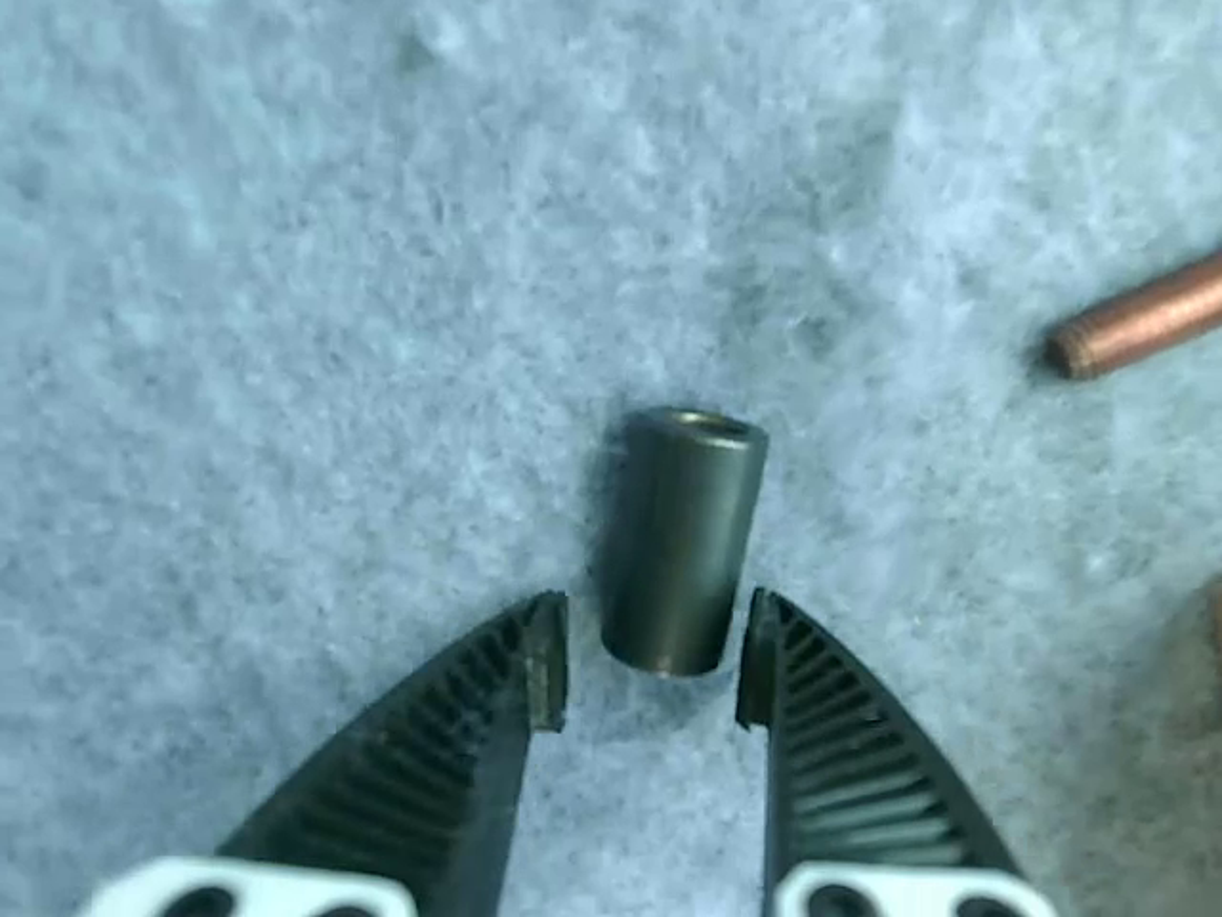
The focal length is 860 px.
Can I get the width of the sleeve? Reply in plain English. I'd say 2.1 cm.
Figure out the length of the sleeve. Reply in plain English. I'd say 3.6 cm.
